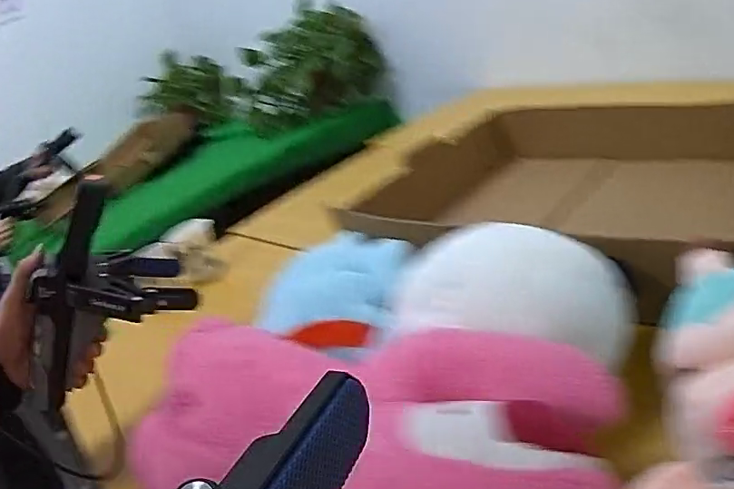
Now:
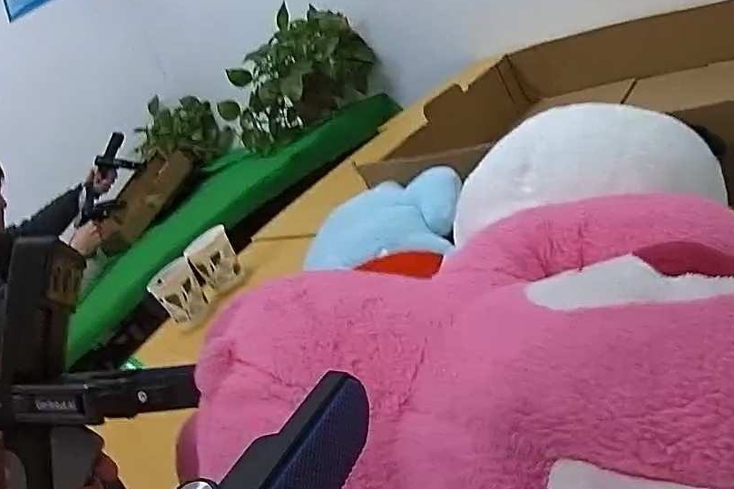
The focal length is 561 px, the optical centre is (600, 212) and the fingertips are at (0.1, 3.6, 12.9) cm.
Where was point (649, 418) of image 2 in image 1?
out of view
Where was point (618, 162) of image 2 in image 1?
[527, 301]
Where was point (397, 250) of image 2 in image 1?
[338, 318]
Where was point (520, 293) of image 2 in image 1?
[401, 420]
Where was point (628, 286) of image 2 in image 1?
[469, 443]
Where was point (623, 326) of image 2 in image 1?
[452, 477]
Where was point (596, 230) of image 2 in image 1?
[483, 368]
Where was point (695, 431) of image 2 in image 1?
out of view
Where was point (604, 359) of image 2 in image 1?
out of view
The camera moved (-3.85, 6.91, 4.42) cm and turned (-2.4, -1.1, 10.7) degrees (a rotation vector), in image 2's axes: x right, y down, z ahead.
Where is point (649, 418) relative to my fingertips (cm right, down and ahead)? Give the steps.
In image 1: out of view, so can't triangulate
Depth by eye ≈ 12.9 cm
Right of the camera ≈ 1.2 cm
Down from the camera ≈ 5.0 cm
Offset = (right, down, depth) − fingertips = (1.2, 5.0, 12.9) − (0.1, 3.6, 12.9) = (1.1, 1.4, 0.0) cm
Is that point where the fingertips would close? maybe
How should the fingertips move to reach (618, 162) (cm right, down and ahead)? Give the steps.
In image 1: (527, 301)
Lens distortion: small
Without the rotation = (527, 301) rotated by (2.4, 1.1, -10.7) degrees = (554, 288)
Parallax in y = 288 − 162 = 126 px
Pixels from centre = 288 − 212 = 76 px
Depth = (focal length × move down − pixels from centre × move ahead) / parallax = (561 × 6.91 − 76 × 4.42) / 126 = (3876.51 − 335.92) / 126 = 3540.59 / 126 = 28.1 cm
Right of the camera = (x − centre x) × depth / focal length = (618 − 600) × 28.1 / 561 = 0.9 cm
Down from the camera = (y − centre y) × depth / focal length = (162 − 212) × 28.1 / 561 = -2.5 cm
Offset = (right, down, depth) − fingertips = (0.9, -2.5, 28.1) − (0.1, 3.6, 12.9) = (0.8, -6.1, 15.2) cm
Is that point where the fingertips would close? no
